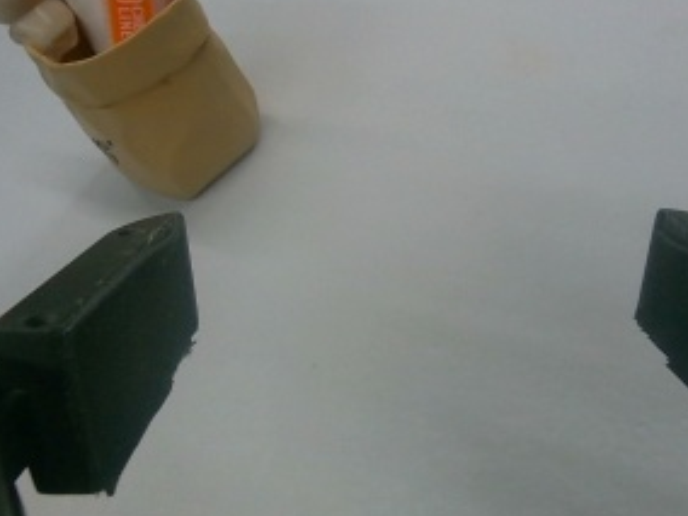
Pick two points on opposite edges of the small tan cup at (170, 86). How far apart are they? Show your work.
Real size ~ 6.6 cm
Opposite edges: (90, 136), (226, 52)
Size in the image = sqrt((226 - 90)**2 + (136 - 52)**2) = 160 px
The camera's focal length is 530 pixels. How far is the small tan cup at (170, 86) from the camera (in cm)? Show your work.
Distance = focal length * real size / size in the image = 530 * 6.6 / 160 = 21.9 cm
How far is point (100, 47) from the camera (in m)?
0.22
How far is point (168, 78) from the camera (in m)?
0.20
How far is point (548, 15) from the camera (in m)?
0.27
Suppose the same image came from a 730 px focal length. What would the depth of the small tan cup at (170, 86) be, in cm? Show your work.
Distance = focal length * real size / size in the image = 730 * 6.6 / 160 = 30.1 cm
